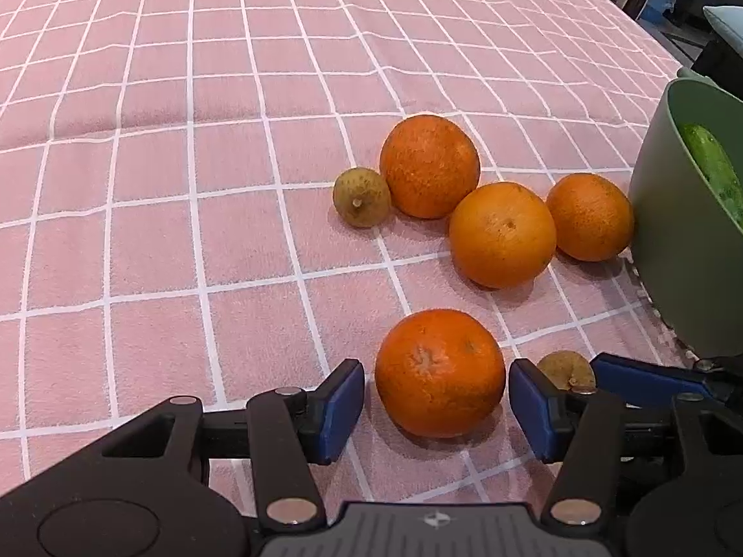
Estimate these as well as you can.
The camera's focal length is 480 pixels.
| the smaller greenish-brown fruit at 359,190 real width | 0.9 in |
| proximity winner the smaller greenish-brown fruit at 359,190 vs the cucumber | The smaller greenish-brown fruit |
